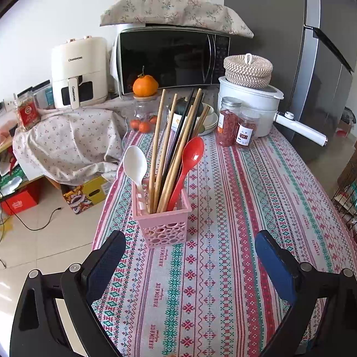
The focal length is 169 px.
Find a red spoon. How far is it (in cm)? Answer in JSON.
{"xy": [190, 164], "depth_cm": 23.5}
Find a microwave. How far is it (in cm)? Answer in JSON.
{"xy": [169, 61], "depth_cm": 49.8}
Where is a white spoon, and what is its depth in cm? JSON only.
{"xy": [135, 166], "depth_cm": 23.9}
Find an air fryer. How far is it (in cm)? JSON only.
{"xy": [78, 71], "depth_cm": 39.4}
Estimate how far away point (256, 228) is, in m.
0.312
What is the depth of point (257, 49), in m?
0.575
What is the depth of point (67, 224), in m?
0.607
